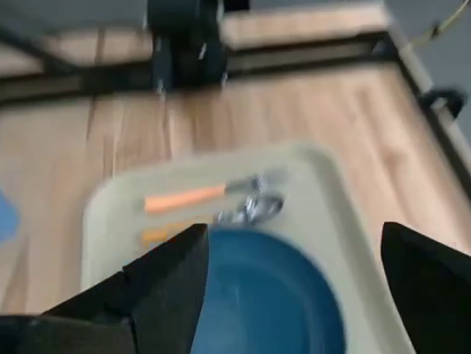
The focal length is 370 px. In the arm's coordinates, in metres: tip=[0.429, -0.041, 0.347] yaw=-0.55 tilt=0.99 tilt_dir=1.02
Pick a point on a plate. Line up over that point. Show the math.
Plate: pixel (258, 299)
Going straight down, the gripper lands: below the image
Offset right in the image ≈ -0.021 m
Offset up in the image ≈ 0.088 m
Image right, in the arm's axes = (cos(yaw), sin(yaw)) = (cos(-0.55), sin(-0.55)) = (0.853, -0.523)
Image up, in the arm's axes = (-sin(yaw), cos(yaw)) = (0.523, 0.853)
Move = offset right × image right + offset up × image up = -0.021 × (0.853, -0.523) + 0.088 × (0.523, 0.853) = (0.028, 0.086) m
New position = tip + move = (0.429, -0.041) + (0.028, 0.086) = (0.457, 0.045) m
Length of the move = √(0.028² + 0.086²) = 0.090 m
Already lined up (within 0.02 m)? 0.090 ≥ 0.02, so no
